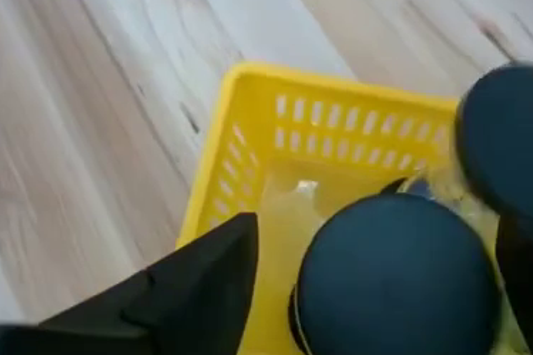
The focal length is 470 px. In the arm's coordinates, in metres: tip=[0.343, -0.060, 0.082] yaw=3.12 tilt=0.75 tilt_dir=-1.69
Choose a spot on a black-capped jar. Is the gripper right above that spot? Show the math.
Black-capped jar: at (396, 283)
Going straight down, the gripper lands at: (381, 235)
Error right in the image ≈ 0.002 m
Error up in the image ≈ -0.011 m
Image right, in the arm's axes = (cos(yaw), sin(yaw)) = (cos(3.12), sin(3.12)) = (-1.000, 0.022)
Image up, in the arm's axes = (-sin(yaw), cos(yaw)) = (-0.022, -1.000)
Move = error right × image right + error up × image up = 0.002 × (-1.000, 0.022) + (-0.011) × (-0.022, -1.000) = (-0.002, 0.011) m
New position = tip + move = (0.343, -0.060) + (-0.002, 0.011) = (0.341, -0.049) m
Distance to move = √((-0.002)² + 0.011²) = 0.011 m
Lined up (within 0.02 m)? 0.011 < 0.02, so yes
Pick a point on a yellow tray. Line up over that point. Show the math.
Yellow tray: at (254, 109)
Going straight down, the gripper lands at: (381, 235)
Error right in the image ≈ -0.037 m
Error up in the image ≈ 0.059 m
Image right, in the arm's axes = (cos(yaw), sin(yaw)) = (cos(3.12), sin(3.12)) = (-1.000, 0.022)
Image up, in the arm's axes = (-sin(yaw), cos(yaw)) = (-0.022, -1.000)
Move = error right × image right + error up × image up = -0.037 × (-1.000, 0.022) + 0.059 × (-0.022, -1.000) = (0.036, -0.060) m
New position = tip + move = (0.343, -0.060) + (0.036, -0.060) = (0.379, -0.120) m
Distance to move = √(0.036² + (-0.060)²) = 0.070 m
Lined up before moving (within 0.02 m)? 0.070 ≥ 0.02, so no
